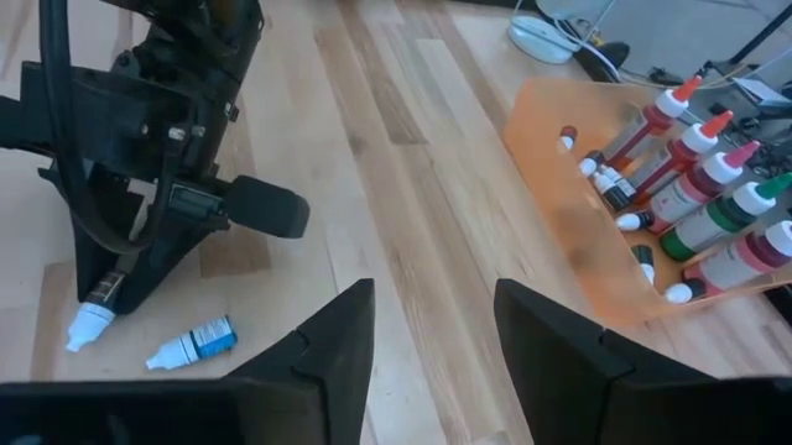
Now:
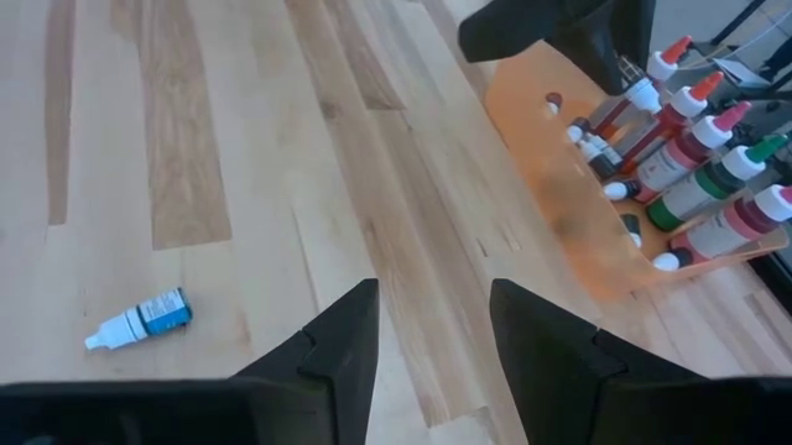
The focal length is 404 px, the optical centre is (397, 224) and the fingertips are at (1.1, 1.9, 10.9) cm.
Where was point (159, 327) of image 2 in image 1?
[209, 351]
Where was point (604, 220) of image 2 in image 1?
[616, 251]
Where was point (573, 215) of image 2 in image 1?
[587, 246]
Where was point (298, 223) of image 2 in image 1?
[330, 253]
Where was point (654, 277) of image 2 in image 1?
[666, 308]
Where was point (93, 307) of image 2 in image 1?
[152, 331]
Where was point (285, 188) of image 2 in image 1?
[318, 221]
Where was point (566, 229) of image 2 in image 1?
[581, 260]
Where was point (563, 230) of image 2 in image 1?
[579, 261]
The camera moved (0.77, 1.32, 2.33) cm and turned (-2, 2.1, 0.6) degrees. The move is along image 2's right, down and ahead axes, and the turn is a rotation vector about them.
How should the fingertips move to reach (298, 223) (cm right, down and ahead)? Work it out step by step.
Match in image 1: (330, 253)
Lens distortion: small
Corrected for the turn = (330, 253) rotated by (2, -2.1, -0.6) degrees = (315, 240)
Parallax in x = 315 - 298 = 17 px
Pixels from centre = 315 - 397 = -82 px
Depth = (focal length * move right - pixels from centre * move ahead) / parallax = (404 * 0.77 - (-82) * 2.33) / 17 = (311.08 - (-191.06)) / 17 = 502.14 / 17 = 29.5 cm
Right of the camera = (x - centre x) * depth / focal length = (298 - 397) * 29.5 / 404 = -7.2 cm
Down from the camera = (y - centre y) * depth / focal length = (223 - 224) * 29.5 / 404 = -0.1 cm
Offset = (right, down, depth) - fingertips = (-7.2, -0.1, 29.5) - (1.1, 1.9, 10.9) = (-8.3, -2.0, 18.6) cm
Between the fingers? no
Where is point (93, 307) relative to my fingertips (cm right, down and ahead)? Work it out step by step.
Match in image 1: (152, 331)
Lens distortion: small
Corrected for the turn = (152, 331) rotated by (2, -2.1, -0.6) degrees = (135, 321)
Parallax in x = 135 - 93 = 42 px
Pixels from centre = 135 - 397 = -262 px
Depth = (focal length * move right - pixels from centre * move ahead) / parallax = (404 * 0.77 - (-262) * 2.33) / 42 = (311.08 - (-610.46)) / 42 = 921.54 / 42 = 21.9 cm
Right of the camera ≈ -16.7 cm
Down from the camera ≈ 4.5 cm
Offset = (right, down, depth) - fingertips = (-16.7, 4.5, 21.9) - (1.1, 1.9, 10.9) = (-17.8, 2.6, 11.0) cm
Between the fingers? no
